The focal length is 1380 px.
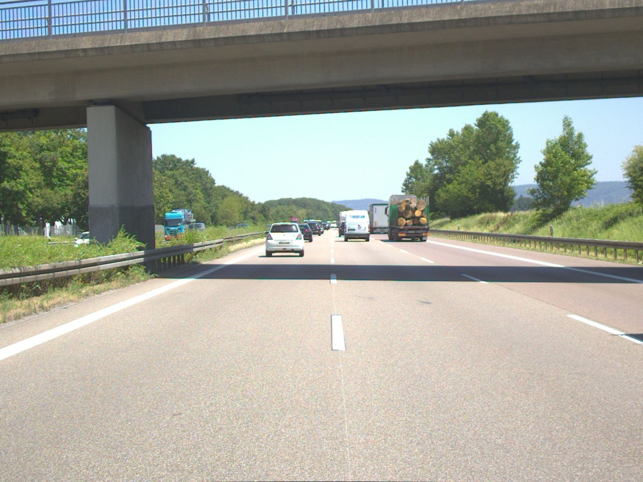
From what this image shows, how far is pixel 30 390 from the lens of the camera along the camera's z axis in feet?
41.3

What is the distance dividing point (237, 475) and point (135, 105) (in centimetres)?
3538

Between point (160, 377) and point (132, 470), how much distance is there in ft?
17.5

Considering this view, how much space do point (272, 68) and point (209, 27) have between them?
98.7 inches

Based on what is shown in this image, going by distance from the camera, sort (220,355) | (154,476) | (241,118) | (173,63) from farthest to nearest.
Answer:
(241,118)
(173,63)
(220,355)
(154,476)

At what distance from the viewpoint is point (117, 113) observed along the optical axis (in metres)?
40.9

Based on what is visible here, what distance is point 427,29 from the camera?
3517 cm

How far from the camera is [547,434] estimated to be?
10.0 m

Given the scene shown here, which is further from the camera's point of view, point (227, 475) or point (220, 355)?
point (220, 355)

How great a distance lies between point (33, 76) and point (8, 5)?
2780 millimetres

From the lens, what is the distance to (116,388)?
12703mm

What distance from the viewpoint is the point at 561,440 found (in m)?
9.69

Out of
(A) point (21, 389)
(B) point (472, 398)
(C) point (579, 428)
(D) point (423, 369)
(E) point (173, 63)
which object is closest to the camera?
(C) point (579, 428)

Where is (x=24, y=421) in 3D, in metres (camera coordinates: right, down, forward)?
(-2.30, 1.39, 10.67)

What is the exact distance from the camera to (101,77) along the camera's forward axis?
4105 centimetres

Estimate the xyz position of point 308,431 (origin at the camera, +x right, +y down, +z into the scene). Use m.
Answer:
(-0.09, 1.39, 10.10)

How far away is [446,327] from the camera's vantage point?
794 inches

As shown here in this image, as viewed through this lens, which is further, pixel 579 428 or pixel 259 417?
pixel 259 417

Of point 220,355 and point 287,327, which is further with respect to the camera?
point 287,327

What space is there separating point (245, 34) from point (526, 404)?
86.5 feet

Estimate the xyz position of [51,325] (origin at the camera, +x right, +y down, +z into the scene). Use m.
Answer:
(-4.12, 1.27, 21.01)

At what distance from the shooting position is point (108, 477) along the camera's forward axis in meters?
8.25

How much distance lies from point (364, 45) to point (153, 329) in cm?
1912
